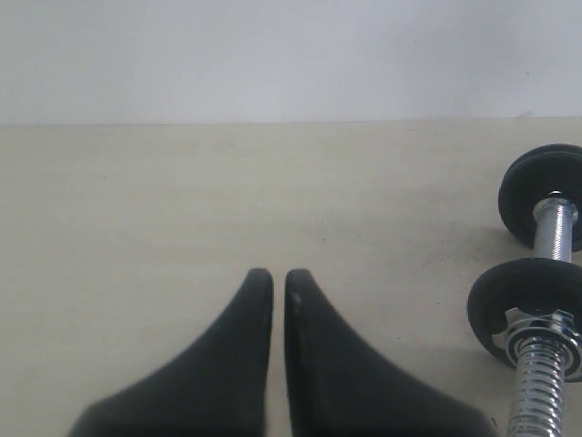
Of point x=460, y=90 and point x=314, y=181, the more distant from the viewpoint is point x=460, y=90.
Of point x=321, y=161 and point x=236, y=226, the more distant from the viewpoint is point x=321, y=161.
Of point x=391, y=309 and point x=58, y=208, the more distant from the viewpoint is point x=58, y=208.
Seen from the camera, point x=504, y=229 lies at a depth of 44.9 centimeters.
